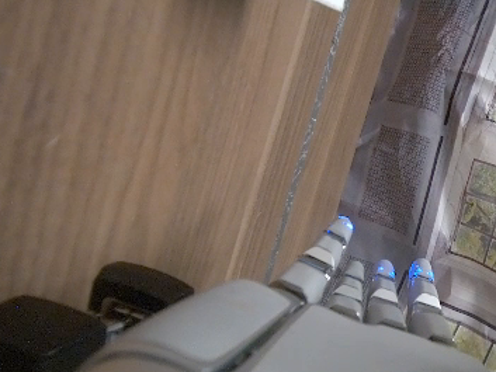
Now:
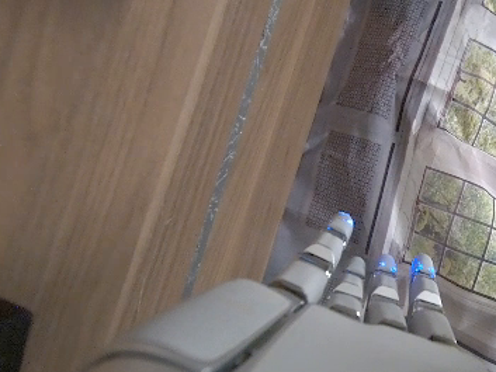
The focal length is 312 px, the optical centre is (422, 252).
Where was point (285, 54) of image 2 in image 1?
[348, 56]
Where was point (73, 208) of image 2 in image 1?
[202, 204]
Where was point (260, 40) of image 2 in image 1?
[330, 46]
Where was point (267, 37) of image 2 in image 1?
[336, 43]
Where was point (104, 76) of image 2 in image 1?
[227, 93]
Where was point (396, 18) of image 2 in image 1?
[446, 12]
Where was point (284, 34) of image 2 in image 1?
[348, 38]
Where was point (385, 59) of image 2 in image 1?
[435, 54]
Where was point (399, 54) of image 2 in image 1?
[449, 47]
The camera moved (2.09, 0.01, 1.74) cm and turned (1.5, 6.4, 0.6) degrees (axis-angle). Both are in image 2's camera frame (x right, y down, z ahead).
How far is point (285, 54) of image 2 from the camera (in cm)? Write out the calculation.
In image 1: (348, 56)
Lens distortion: small, but non-square pixels can throw off triangulation
Depth ≈ 34.9 cm
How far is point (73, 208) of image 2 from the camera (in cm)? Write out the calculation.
In image 1: (202, 204)
Lens distortion: small
Corrected for the turn = (202, 204) rotated by (-1.5, -6.4, -0.6) degrees = (146, 211)
Parallax in x = 146 - 73 = 73 px
Pixels from centre = 146 - 422 = -276 px
Depth = (focal length * move right - pixels from centre * move ahead) / parallax = (312 * 2.09 - (-276) * 1.74) / 73 = (652.08 - (-480.24)) / 73 = 1132.32 / 73 = 15.5 cm
